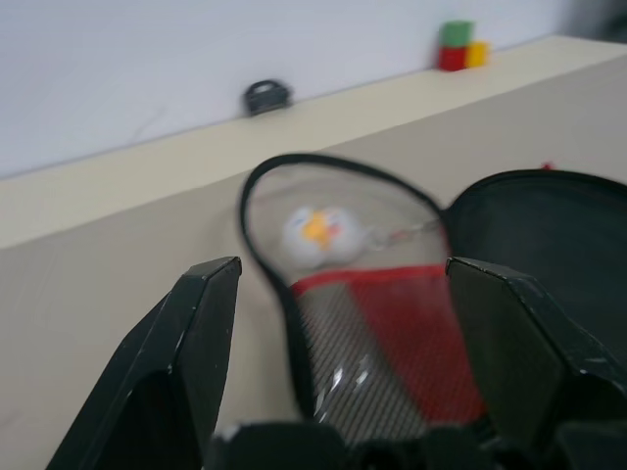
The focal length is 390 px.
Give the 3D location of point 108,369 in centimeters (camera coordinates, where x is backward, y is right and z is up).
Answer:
(-6.0, -3.3, -2.1)

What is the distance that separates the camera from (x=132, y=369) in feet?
0.195

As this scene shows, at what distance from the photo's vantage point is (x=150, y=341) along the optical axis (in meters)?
0.063

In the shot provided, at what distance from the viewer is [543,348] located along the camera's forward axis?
0.208 feet

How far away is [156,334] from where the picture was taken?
0.064 m

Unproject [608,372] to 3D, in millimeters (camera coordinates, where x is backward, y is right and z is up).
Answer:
(-58, 44, -21)

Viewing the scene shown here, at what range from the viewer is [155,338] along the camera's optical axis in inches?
2.51

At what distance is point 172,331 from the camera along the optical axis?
65 millimetres

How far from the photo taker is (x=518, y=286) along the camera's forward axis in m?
0.074

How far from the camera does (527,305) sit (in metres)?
0.069

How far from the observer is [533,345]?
66 millimetres
